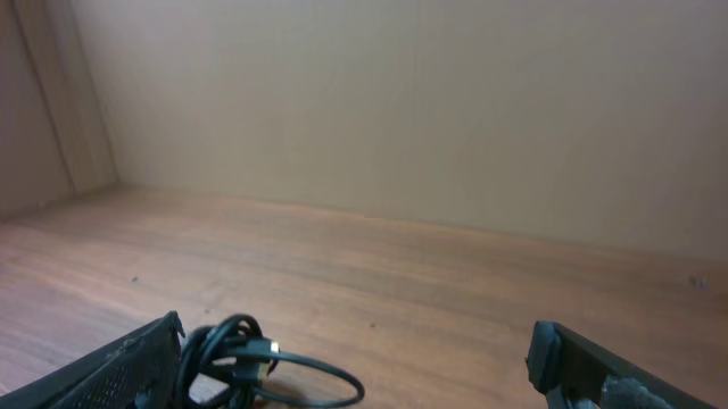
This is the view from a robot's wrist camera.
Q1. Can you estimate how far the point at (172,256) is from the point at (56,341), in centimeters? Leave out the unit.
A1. 19.5

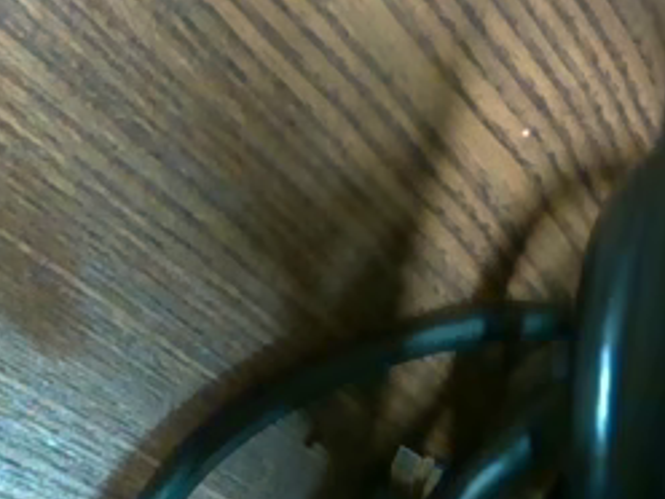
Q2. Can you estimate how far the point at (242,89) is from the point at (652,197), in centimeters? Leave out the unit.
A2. 5.0

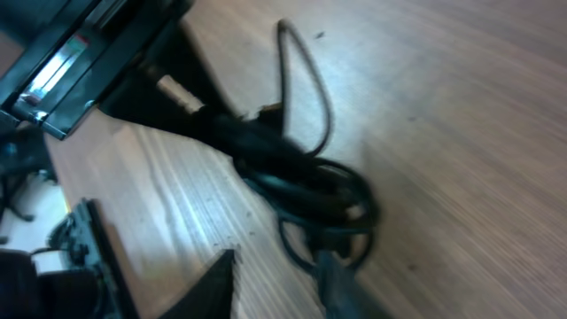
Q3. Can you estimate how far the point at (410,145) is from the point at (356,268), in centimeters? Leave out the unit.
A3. 12.8

